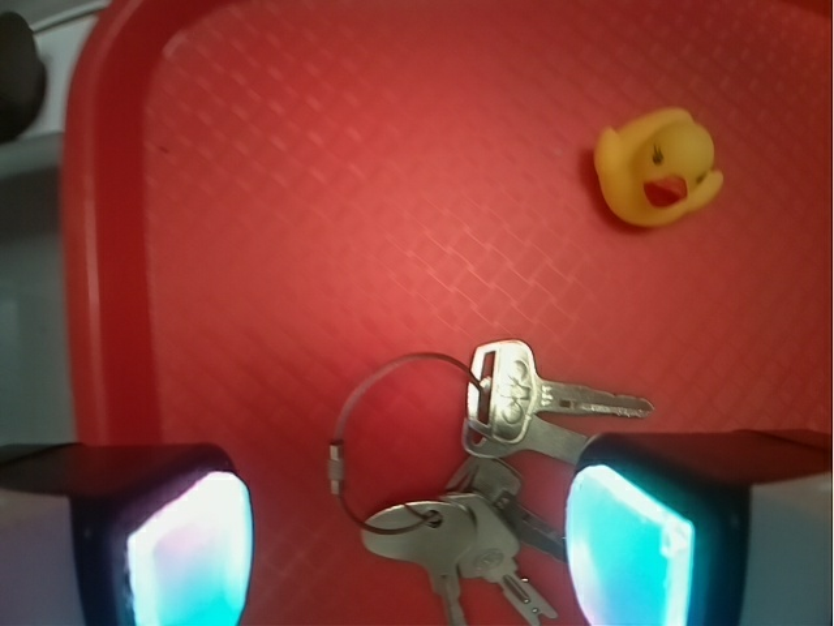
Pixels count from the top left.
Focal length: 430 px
Which lies at the greater depth: the duck at (658, 176) or the tray at (317, 192)? -> The tray sits farther back.
Does the duck at (658, 176) measure wider than 1 cm across? Reply YES or NO. -> YES.
For the log: distance between the duck at (658, 176) and the tray at (317, 192)? -> Just about 9.4 cm.
